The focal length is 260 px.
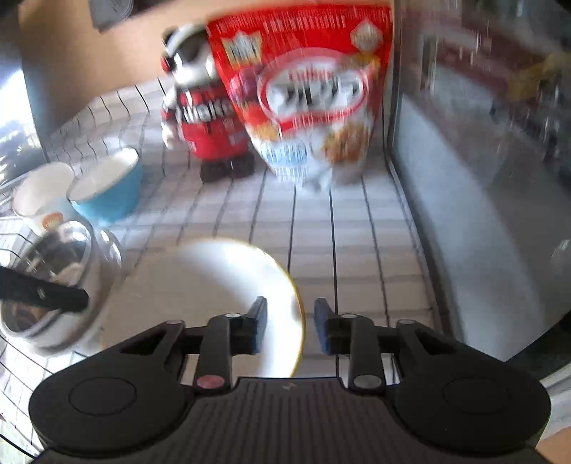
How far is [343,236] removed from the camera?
303mm

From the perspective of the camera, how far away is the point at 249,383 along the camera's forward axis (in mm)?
56

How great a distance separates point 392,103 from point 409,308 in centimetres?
27.5

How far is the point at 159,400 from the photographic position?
0.150 ft

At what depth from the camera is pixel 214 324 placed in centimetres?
8.5

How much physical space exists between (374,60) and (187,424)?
37.0 centimetres

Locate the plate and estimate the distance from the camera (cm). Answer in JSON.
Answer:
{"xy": [200, 286], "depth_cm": 19.7}

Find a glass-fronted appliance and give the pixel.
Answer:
(481, 214)

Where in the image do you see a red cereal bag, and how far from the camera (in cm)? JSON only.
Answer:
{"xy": [310, 92], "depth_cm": 28.6}

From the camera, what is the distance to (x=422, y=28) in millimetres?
225

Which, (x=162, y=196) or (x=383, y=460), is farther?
(x=162, y=196)

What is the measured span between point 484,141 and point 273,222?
0.250 metres

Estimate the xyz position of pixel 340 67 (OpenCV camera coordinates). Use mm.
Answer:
(62, -209, 272)

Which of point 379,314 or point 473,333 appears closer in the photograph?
point 473,333

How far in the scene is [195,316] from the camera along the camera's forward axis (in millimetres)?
192

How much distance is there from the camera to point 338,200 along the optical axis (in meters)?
0.346

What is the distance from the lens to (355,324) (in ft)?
0.283

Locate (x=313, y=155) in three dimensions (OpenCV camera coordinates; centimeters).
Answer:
(3.0, -10.4, 31.8)

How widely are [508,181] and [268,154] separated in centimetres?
27.6

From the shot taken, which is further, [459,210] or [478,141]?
[459,210]

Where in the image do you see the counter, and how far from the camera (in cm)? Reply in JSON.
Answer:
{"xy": [357, 249], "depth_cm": 28.8}
